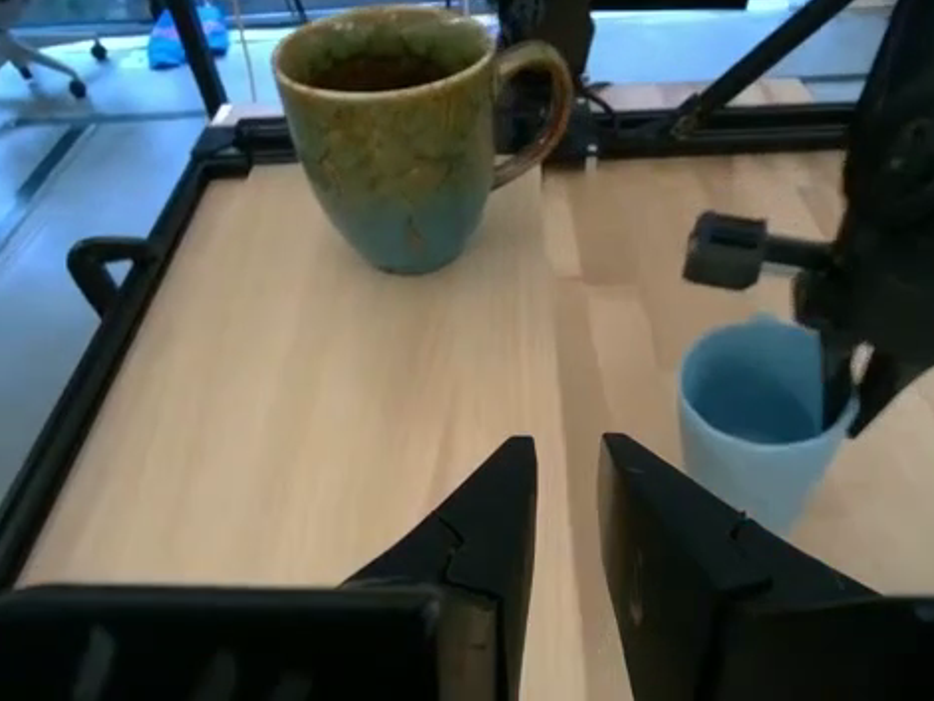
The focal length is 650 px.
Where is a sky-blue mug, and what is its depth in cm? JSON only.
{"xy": [764, 416], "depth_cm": 37.9}
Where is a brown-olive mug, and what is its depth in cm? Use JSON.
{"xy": [396, 124], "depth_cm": 28.3}
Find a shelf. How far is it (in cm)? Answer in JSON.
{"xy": [324, 384], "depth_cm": 30.8}
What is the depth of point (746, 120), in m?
0.717
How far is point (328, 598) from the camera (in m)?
0.034
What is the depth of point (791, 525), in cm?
39.5
